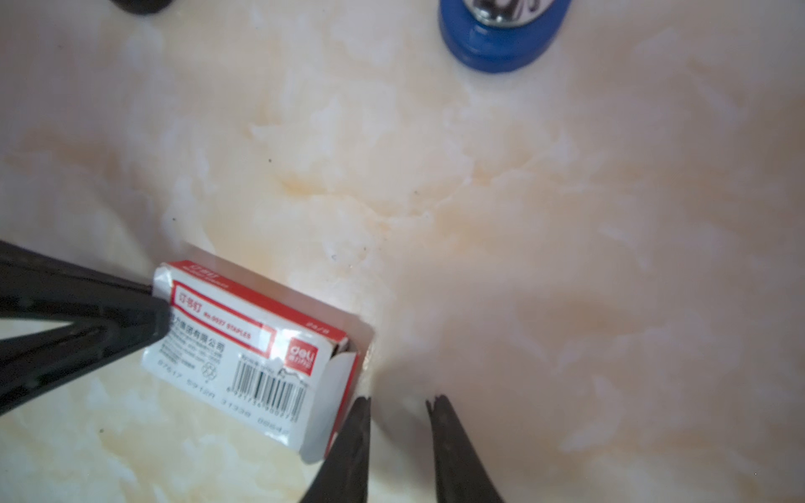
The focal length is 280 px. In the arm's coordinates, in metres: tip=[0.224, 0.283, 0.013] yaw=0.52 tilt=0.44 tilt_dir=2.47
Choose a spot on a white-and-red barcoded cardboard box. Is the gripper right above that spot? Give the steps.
White-and-red barcoded cardboard box: at (247, 353)
Spot straight below the gripper: (399, 404)
Offset right in the image ≈ -0.050 m
Offset up in the image ≈ 0.019 m
Image right, in the arm's axes = (cos(yaw), sin(yaw)) = (cos(0.52), sin(0.52)) = (0.868, 0.497)
Image up, in the arm's axes = (-sin(yaw), cos(yaw)) = (-0.497, 0.868)
Move = offset right × image right + offset up × image up = -0.050 × (0.868, 0.497) + 0.019 × (-0.497, 0.868) = (-0.053, -0.008) m
Goal = tip + move = (0.224, 0.283) + (-0.053, -0.008) = (0.171, 0.275) m
Distance to move = √((-0.053)² + (-0.008)²) = 0.054 m
Lined up (within 0.02 m)? 0.054 ≥ 0.02, so no
